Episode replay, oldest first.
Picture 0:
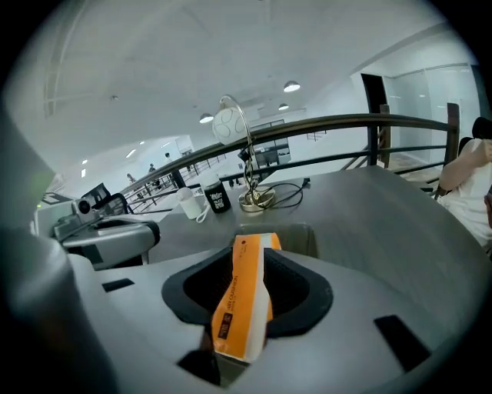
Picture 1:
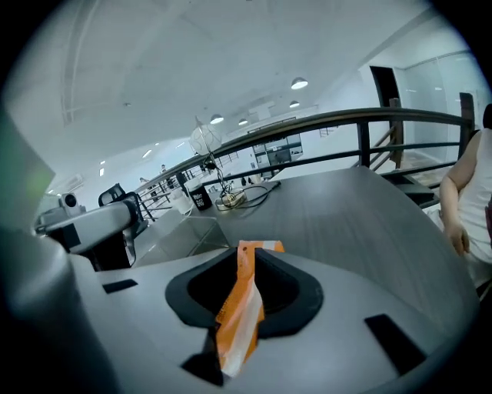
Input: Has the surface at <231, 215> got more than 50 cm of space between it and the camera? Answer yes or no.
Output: No
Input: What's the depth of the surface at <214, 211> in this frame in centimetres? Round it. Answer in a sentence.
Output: In camera coordinates, the surface at <214, 211> has a depth of 51 cm.
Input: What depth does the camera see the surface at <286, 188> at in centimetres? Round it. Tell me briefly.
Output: The depth of the surface at <286, 188> is 46 cm.
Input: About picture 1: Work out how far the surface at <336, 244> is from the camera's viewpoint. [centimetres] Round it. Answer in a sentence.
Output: The surface at <336, 244> lies at roughly 19 cm from the camera.
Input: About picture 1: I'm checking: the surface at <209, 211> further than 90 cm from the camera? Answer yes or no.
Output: No
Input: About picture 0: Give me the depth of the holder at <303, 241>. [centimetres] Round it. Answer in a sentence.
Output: The estimated depth of the holder at <303, 241> from the camera is 24 cm.
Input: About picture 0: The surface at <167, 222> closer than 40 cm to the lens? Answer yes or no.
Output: No
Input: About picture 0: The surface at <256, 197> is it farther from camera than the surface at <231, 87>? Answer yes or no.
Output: No
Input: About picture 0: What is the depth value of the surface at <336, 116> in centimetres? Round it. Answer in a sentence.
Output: The range from the camera to the surface at <336, 116> is 46 cm.
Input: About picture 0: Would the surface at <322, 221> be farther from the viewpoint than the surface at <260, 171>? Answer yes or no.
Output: No
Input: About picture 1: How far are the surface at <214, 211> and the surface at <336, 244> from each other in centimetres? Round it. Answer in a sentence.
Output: The actual distance between the surface at <214, 211> and the surface at <336, 244> is close to 46 cm.
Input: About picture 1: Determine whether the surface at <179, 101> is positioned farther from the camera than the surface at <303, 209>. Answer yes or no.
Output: Yes
